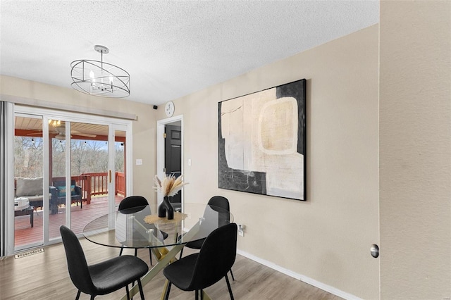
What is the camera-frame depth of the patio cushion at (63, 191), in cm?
337.5
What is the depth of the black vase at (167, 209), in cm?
212.9
